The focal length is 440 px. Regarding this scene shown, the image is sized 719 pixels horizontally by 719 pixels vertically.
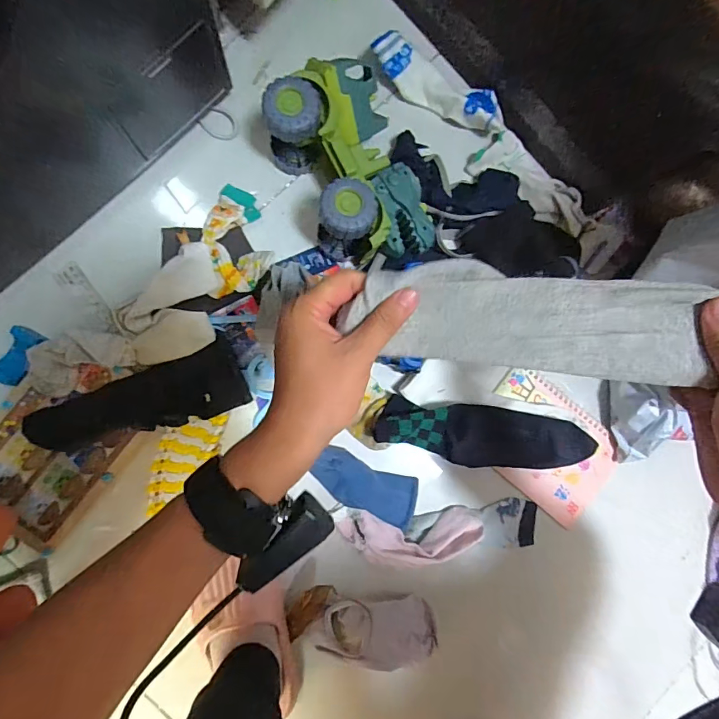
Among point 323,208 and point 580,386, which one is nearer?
point 323,208

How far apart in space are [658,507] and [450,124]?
0.598 meters

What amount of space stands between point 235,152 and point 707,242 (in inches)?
20.14

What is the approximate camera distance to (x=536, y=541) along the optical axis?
626 millimetres

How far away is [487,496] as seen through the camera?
0.548 m

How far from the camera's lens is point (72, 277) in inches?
19.85

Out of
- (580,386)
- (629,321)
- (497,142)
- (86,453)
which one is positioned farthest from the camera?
(580,386)

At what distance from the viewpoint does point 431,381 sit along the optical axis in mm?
545

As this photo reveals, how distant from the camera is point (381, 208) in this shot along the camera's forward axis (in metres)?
0.462

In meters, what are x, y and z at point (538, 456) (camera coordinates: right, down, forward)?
(0.207, 0.112, 0.503)

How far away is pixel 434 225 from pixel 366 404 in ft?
0.748

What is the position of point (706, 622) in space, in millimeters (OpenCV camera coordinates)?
(198, 150, 249)

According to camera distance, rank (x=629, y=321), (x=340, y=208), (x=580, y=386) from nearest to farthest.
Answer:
(x=629, y=321), (x=340, y=208), (x=580, y=386)

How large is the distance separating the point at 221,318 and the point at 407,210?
0.247 meters

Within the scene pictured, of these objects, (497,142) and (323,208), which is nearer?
(323,208)

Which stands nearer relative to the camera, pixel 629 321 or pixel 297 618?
pixel 629 321

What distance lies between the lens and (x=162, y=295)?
489mm

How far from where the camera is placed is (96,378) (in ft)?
1.619

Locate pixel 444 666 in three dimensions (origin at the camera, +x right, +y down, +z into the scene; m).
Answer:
(0.122, 0.440, 0.625)

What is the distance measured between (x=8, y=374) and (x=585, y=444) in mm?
656

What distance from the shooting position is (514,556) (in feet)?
2.082

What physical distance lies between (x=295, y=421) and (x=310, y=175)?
38.7cm

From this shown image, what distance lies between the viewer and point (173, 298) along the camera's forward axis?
49.6cm
